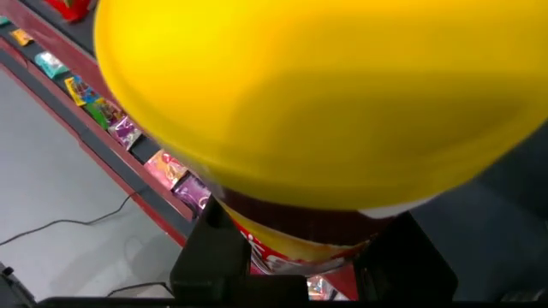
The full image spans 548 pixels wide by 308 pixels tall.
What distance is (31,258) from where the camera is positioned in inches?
44.88

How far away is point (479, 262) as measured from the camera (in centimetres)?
23.9

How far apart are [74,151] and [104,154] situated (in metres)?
0.23

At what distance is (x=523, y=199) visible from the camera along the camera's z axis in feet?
0.90

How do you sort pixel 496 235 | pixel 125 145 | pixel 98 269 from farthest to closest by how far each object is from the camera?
pixel 98 269 > pixel 125 145 > pixel 496 235

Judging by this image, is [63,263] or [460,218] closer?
[460,218]

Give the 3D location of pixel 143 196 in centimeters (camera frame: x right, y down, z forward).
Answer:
(-53.1, 16.5, 115.5)

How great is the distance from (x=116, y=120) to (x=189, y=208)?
0.37 m

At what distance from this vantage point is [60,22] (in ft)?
1.34

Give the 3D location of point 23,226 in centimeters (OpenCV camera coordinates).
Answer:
(-105.6, 29.6, 119.8)

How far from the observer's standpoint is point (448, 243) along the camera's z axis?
24.7 centimetres

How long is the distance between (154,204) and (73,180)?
46.9 centimetres

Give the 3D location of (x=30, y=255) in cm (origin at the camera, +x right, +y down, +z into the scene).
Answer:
(-98.1, 40.0, 114.5)

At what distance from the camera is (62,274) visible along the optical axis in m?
1.11

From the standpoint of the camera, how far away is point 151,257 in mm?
1129

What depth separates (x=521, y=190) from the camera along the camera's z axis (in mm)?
281

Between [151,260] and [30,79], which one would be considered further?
[30,79]

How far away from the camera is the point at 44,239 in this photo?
3.849 ft

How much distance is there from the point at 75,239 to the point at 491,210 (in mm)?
1396

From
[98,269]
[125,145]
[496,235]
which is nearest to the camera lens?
[496,235]

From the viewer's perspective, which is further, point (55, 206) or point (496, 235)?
point (55, 206)

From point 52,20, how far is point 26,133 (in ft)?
4.41

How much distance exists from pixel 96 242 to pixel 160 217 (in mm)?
306
